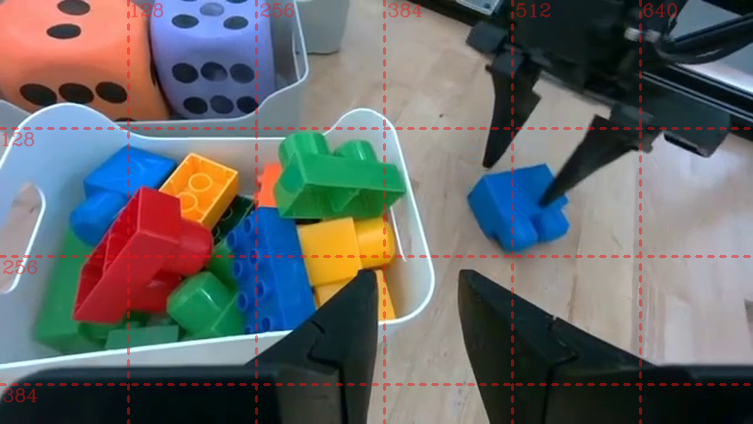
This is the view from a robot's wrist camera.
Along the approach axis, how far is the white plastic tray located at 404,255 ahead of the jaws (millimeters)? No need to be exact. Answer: 86 mm
